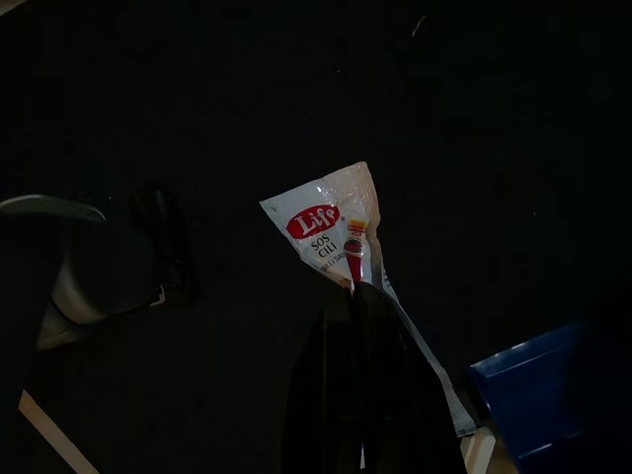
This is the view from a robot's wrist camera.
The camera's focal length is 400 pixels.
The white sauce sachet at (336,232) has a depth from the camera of 0.120 m.
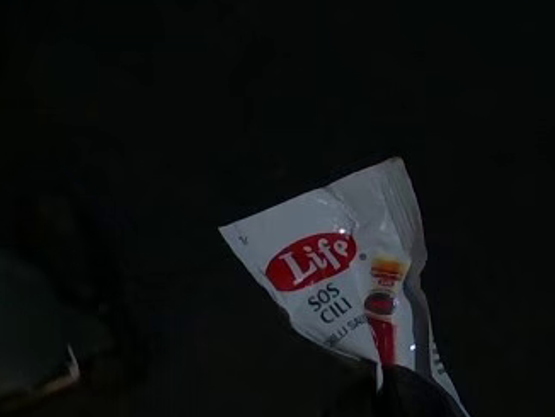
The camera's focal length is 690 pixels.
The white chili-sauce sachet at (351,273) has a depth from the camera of 0.120 m.
